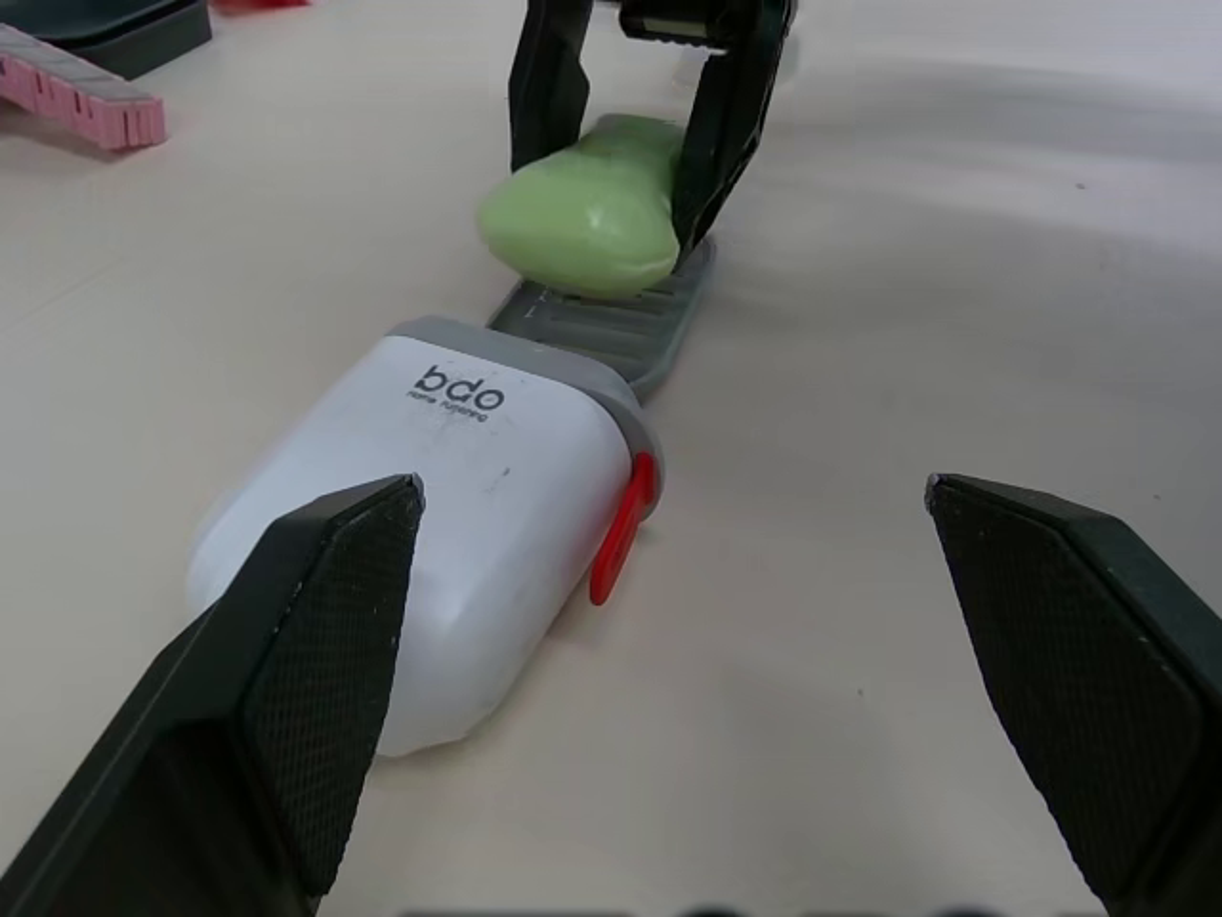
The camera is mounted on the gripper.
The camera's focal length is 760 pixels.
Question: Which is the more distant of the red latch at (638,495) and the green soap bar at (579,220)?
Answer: The green soap bar

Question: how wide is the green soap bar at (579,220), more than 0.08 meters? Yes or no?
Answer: No

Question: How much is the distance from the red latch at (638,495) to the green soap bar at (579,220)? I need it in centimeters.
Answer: 8.0 centimeters

